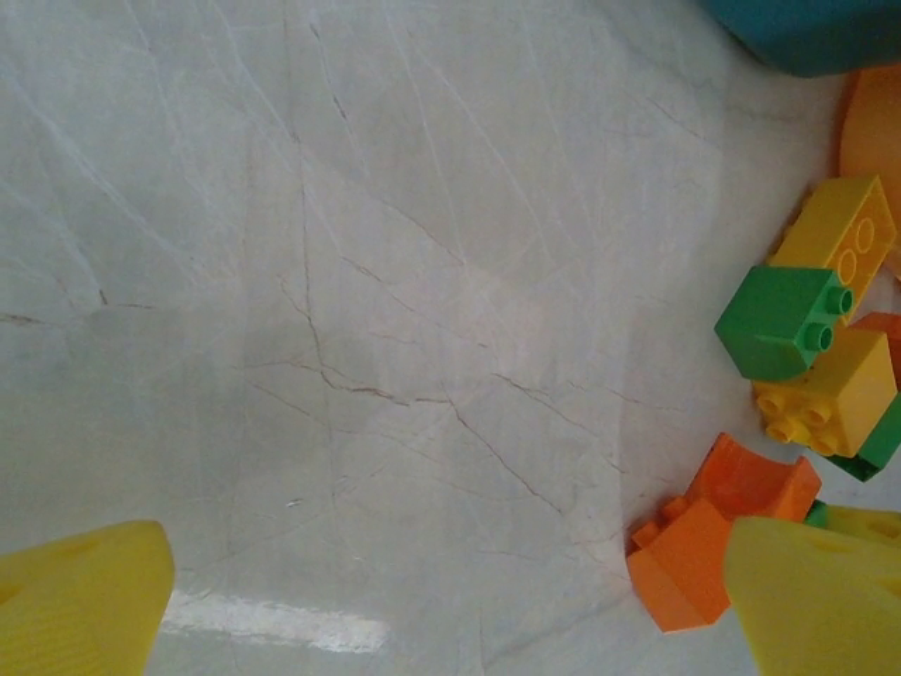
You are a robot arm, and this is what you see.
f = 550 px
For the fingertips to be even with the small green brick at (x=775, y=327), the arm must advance 10.0 cm.
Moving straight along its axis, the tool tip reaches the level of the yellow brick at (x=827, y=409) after 9.9 cm.
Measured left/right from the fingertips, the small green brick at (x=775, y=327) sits 11.2 cm right.
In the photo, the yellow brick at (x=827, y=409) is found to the right of the gripper.
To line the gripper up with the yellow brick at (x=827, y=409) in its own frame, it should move 13.9 cm right and 3.7 cm down.
